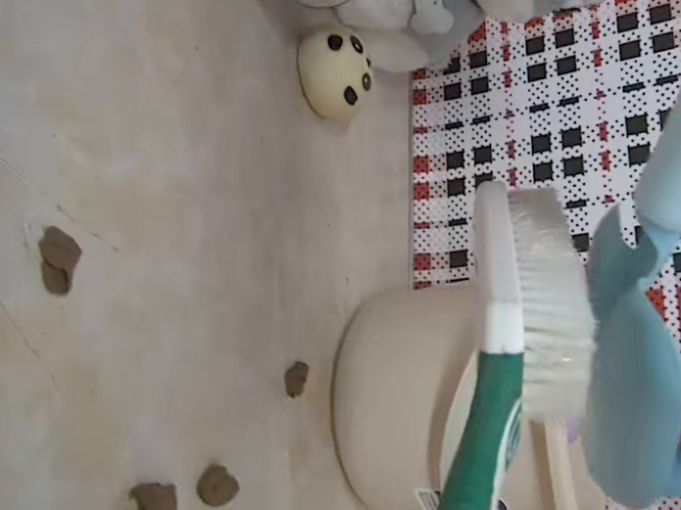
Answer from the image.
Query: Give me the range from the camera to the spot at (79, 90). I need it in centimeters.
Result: 34.0 cm
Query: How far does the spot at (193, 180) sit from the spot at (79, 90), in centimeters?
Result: 8.0 cm
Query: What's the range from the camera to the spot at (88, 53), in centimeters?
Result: 34.8 cm
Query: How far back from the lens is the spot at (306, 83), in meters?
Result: 0.514 m
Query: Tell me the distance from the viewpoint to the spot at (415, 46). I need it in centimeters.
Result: 59.9 cm
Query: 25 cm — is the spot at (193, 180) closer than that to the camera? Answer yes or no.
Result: no
